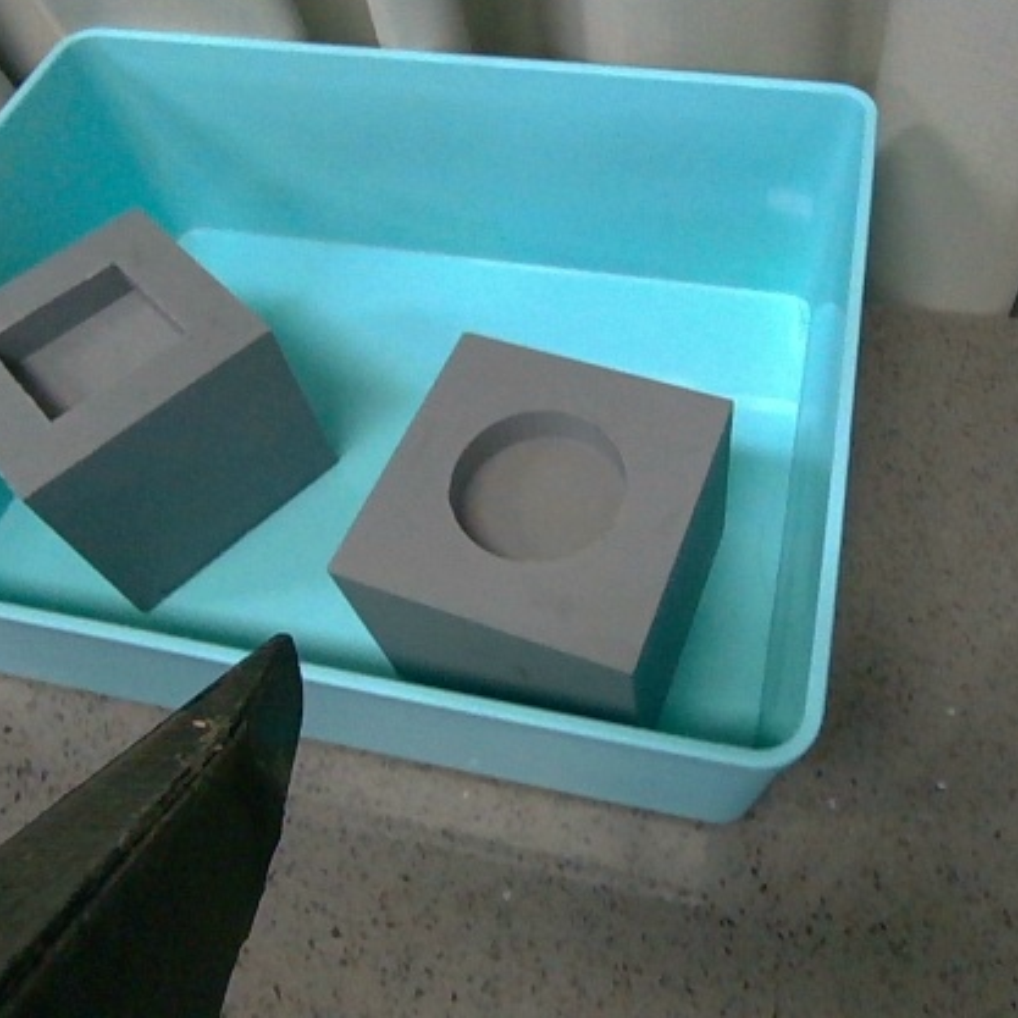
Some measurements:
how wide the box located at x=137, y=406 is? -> 8.8 cm.
